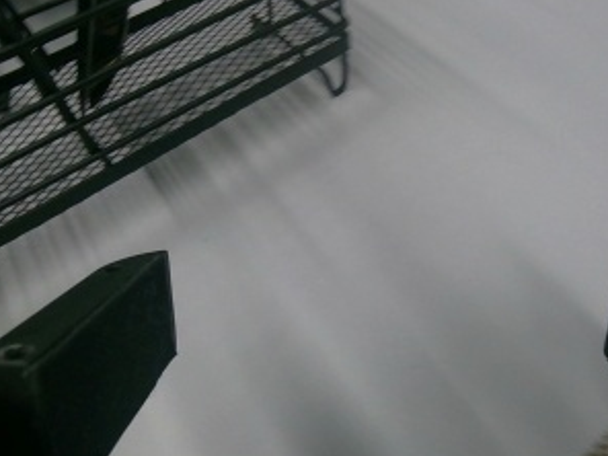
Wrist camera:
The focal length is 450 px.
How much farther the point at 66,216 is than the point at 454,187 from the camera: three centimetres.
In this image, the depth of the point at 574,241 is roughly fifteen centimetres.
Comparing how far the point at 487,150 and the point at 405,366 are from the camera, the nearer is the point at 405,366.
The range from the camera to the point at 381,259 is sixteen centimetres.
